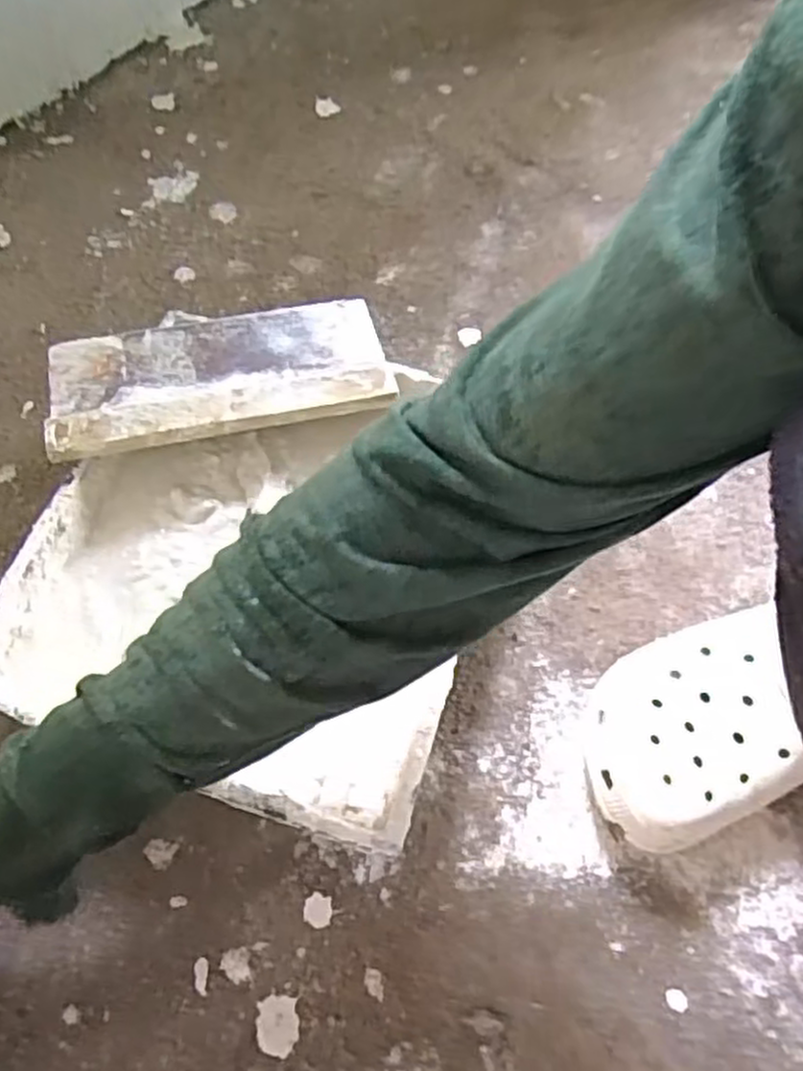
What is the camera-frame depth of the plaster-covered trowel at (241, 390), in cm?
56.3
